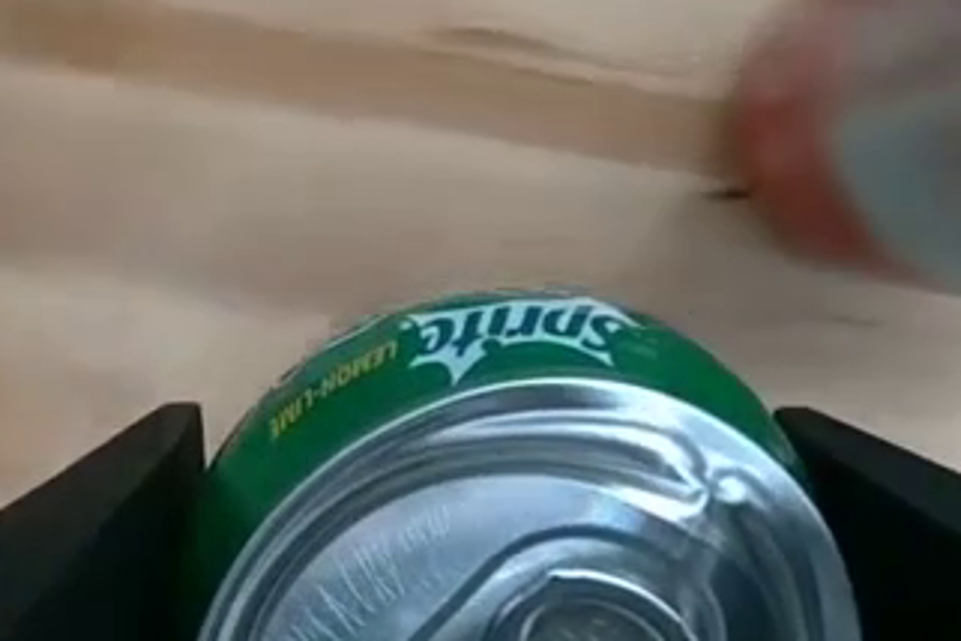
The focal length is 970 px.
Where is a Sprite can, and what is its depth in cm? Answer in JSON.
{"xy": [525, 597], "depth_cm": 7.7}
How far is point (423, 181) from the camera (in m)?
0.207
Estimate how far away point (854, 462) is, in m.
0.088
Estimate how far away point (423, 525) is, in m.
0.077
